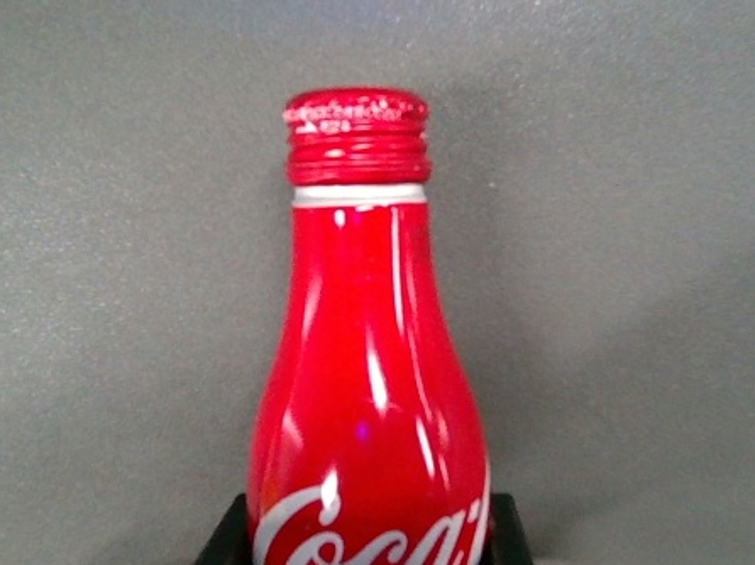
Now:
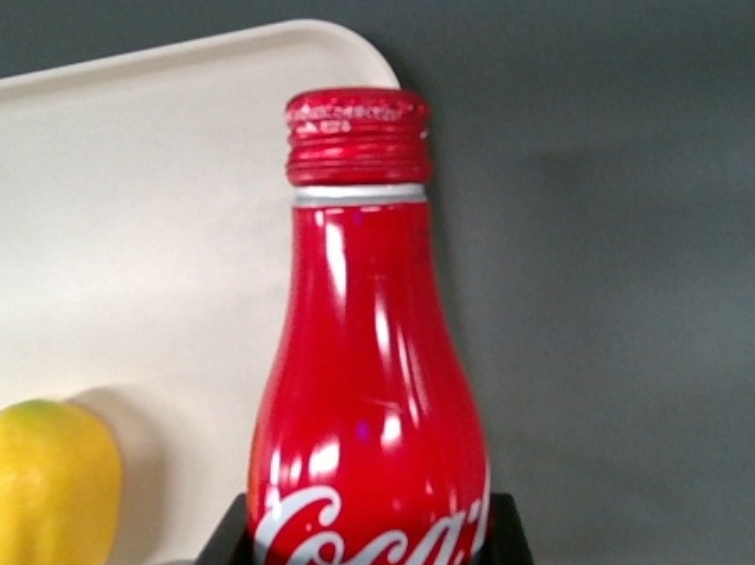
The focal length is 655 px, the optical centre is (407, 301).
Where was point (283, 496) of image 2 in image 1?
moved
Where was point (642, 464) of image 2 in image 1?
[1, 398]
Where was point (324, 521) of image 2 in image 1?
moved
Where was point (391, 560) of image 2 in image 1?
moved
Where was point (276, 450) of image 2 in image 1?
moved
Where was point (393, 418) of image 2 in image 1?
moved
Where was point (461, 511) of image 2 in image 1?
moved
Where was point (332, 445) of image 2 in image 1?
moved
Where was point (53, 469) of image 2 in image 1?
out of view
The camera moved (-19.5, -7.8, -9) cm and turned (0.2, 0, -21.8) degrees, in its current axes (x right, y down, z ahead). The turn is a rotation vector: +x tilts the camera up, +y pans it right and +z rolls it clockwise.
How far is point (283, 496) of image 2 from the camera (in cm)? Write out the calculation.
Same point in image 1: it moved, so can't triangulate
Depth by eye ~ 11.7 cm
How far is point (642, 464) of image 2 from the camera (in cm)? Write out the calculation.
Same point in image 1: (1, 398)
Lens distortion: small
Without the rotation = (1, 398) rotated by (-0.2, 0, 21.8) degrees = (-6, 243)
Parallax in x = -6 - 642 = -648 px
Pixels from centre = -6 - 407 = -413 px
Depth = (focal length * move right - pixels from centre * move ahead) / parallax = (655 * (-19.5) - (-413) * (-9)) / (-648) = (-12772.5 - 3717) / (-648) = -16489.5 / (-648) = 25.4 cm
